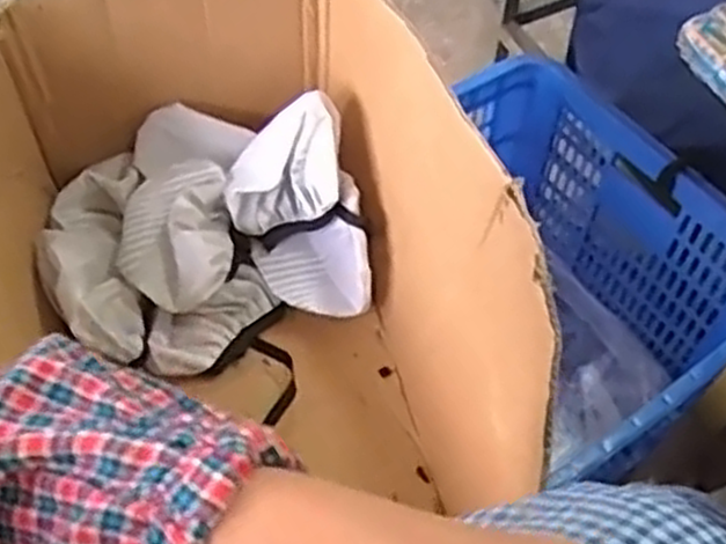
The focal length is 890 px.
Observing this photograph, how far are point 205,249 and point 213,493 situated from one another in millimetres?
576

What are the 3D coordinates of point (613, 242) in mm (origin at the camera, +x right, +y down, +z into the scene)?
(312, -37, 1131)

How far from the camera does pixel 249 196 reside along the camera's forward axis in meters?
0.824

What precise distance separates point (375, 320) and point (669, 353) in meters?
0.459

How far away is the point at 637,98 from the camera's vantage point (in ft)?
3.905

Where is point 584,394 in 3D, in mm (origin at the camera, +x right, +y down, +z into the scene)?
(271, 150, 1107)

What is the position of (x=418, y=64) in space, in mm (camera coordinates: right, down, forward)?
(44, -166, 719)

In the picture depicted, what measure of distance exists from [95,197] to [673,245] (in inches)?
25.08

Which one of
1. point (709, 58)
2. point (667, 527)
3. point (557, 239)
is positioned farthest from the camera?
point (557, 239)

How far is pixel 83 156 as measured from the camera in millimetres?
861

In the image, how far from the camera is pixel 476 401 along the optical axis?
2.341 feet

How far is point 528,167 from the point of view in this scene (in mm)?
1161

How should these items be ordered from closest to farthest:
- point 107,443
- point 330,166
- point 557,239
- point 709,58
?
point 107,443
point 709,58
point 330,166
point 557,239

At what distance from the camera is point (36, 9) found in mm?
719

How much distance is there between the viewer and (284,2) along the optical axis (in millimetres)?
813

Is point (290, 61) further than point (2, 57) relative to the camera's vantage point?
Yes

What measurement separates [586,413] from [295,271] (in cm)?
46.3

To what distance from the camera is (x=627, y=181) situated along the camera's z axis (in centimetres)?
107.5

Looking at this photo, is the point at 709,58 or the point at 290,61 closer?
the point at 709,58

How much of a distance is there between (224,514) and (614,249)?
98.3cm

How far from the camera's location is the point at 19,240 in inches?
32.06

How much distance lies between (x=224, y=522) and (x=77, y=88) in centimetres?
66.6

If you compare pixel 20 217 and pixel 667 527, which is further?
pixel 20 217
